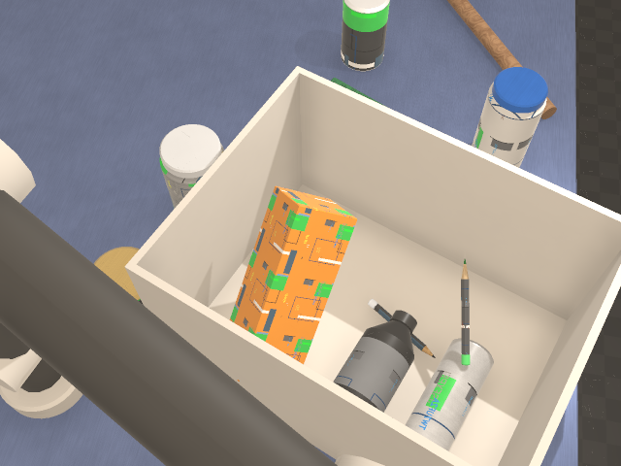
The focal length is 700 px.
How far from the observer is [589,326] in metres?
0.64

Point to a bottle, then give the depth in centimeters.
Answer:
(379, 361), 76.8 centimeters

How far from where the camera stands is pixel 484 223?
2.635 feet

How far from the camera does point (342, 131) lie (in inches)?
32.31

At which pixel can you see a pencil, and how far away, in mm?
(465, 316), 769 mm

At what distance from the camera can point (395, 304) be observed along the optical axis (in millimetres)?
873

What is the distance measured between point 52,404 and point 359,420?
0.37 m

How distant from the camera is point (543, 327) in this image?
0.86 m

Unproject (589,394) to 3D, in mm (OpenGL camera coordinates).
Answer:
(611, -354, -1536)

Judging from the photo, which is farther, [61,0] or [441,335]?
[61,0]

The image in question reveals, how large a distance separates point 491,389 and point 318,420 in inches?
9.36

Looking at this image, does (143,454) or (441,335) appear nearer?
(143,454)

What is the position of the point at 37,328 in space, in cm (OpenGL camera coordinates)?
(-14.6, -5.1, -37.5)

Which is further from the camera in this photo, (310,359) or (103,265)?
(310,359)

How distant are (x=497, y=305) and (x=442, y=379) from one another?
5.87 inches

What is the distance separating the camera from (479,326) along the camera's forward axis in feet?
2.81

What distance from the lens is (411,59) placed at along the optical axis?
1.09 m

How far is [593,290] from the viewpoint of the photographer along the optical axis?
29.75 inches

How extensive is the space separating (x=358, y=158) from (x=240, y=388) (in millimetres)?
503
